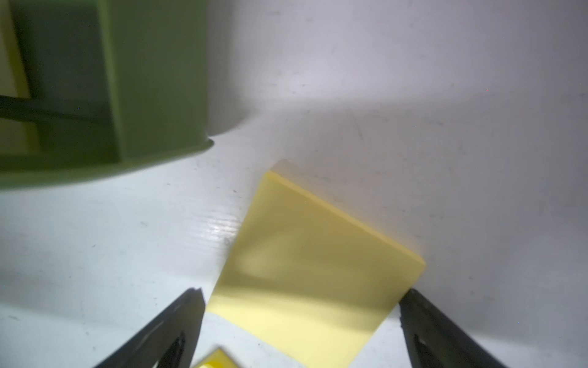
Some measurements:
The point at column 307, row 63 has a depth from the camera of 8cm.
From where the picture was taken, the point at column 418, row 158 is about 8cm away.
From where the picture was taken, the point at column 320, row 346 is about 11cm away.
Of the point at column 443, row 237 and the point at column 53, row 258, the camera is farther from the point at column 53, row 258.
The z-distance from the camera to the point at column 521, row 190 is 8cm.
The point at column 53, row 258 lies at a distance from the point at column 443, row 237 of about 21cm.
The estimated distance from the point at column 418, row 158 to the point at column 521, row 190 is 4cm.
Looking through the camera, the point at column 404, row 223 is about 9cm away.
